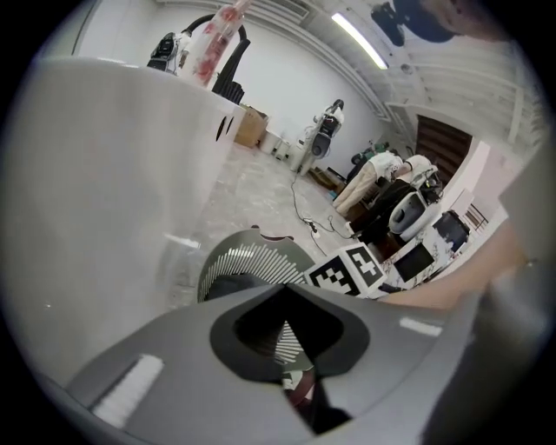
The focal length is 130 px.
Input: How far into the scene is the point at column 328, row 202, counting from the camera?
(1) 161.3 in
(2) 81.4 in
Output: 2
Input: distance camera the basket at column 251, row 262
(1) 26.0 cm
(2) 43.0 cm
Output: 2
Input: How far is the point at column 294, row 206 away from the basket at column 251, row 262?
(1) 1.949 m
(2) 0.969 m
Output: 2
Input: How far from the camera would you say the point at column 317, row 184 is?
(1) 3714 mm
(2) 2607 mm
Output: 2
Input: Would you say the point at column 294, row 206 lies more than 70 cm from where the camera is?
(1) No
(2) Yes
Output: 2
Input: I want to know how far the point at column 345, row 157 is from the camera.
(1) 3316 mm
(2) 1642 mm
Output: 1
